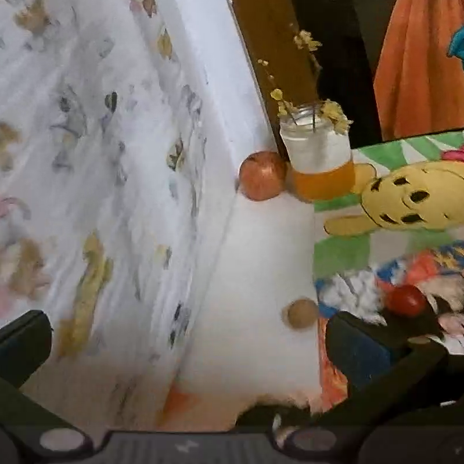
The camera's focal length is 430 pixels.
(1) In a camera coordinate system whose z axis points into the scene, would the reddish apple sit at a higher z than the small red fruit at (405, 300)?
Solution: yes
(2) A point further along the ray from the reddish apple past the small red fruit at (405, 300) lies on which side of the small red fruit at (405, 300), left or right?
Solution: right
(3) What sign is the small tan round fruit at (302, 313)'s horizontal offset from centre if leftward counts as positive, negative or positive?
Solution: negative
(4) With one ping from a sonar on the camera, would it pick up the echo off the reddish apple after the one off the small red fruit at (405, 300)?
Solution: yes
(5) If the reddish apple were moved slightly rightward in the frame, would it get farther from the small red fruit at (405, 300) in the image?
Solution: no
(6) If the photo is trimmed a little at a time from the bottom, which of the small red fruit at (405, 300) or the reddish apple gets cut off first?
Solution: the small red fruit
